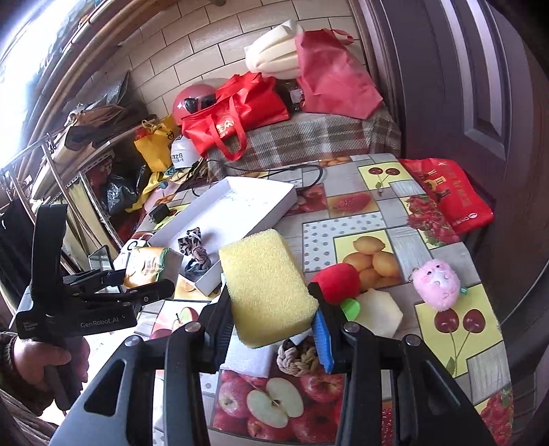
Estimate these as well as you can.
Question: Please compute the straight-line distance between point [183, 189] and point [261, 240]. Use mm. Answer in a sentence.
Answer: My estimate is 845 mm.

Question: Please compute the straight-line distance between point [225, 326] and point [295, 68]. Use mm. Answer in a sentence.
Answer: My estimate is 843 mm.

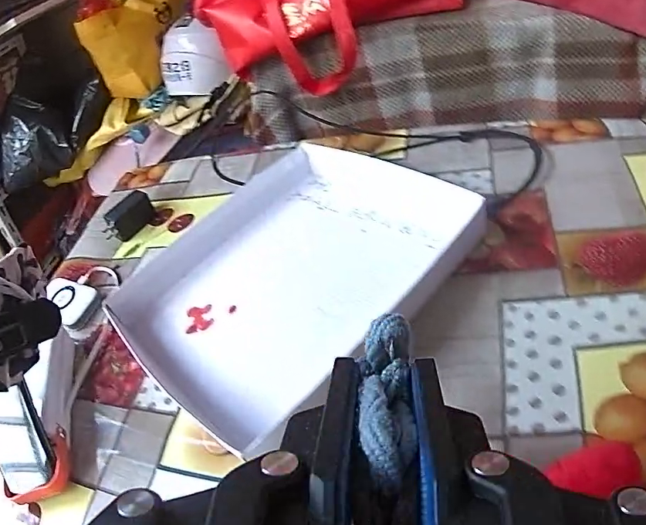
Question: Please compute the straight-line distance between point [204, 68] and point [515, 45]. Use mm. Answer in a sentence.
Answer: My estimate is 559 mm.

Question: Please compute the straight-line distance between point [153, 55] and point [573, 90]. Use mm. Answer in a sentence.
Answer: My estimate is 788 mm.

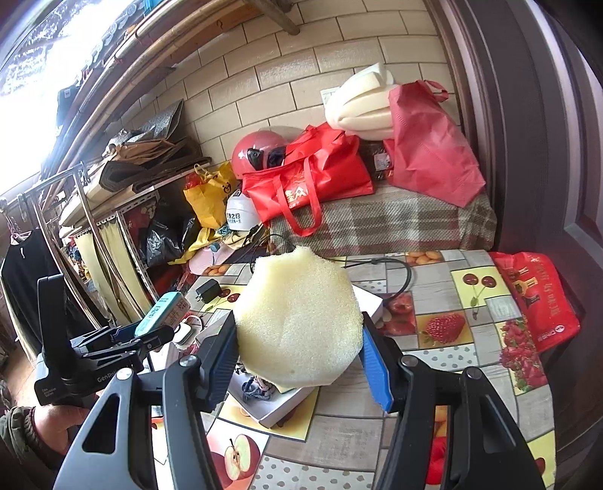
Question: Please compute the straight-line distance between point [153, 271] and point [334, 83]. Use mm. Answer in a sentence.
Answer: My estimate is 1262 mm.

Question: Please compute the straight-line distance between point [195, 219] and point [312, 341]. Use mm. Answer in a sentence.
Answer: My estimate is 1013 mm.

